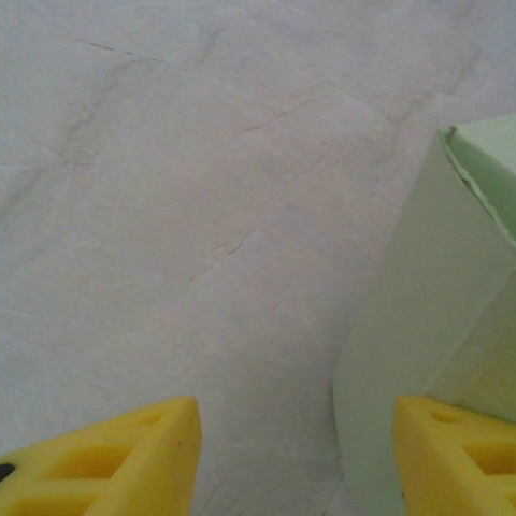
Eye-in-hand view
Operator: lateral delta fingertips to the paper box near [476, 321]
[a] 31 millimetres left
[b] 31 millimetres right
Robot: b
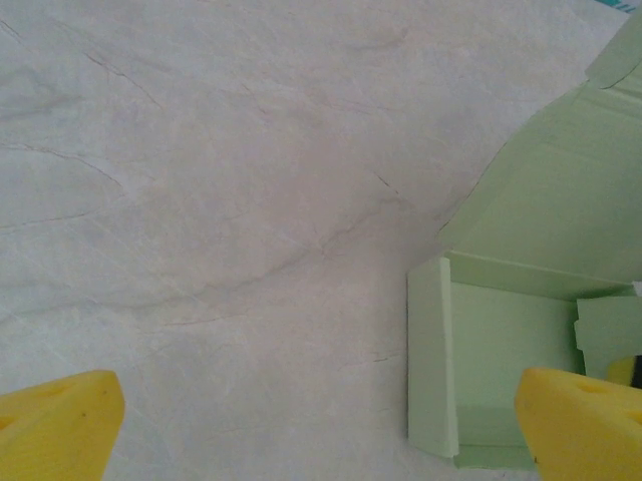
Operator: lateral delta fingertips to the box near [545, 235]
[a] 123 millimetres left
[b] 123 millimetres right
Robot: b
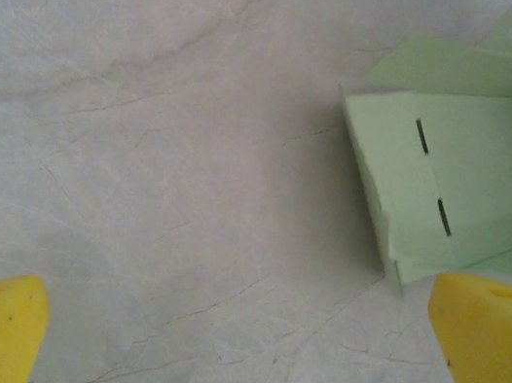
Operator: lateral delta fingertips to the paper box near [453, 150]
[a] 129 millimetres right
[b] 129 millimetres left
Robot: a
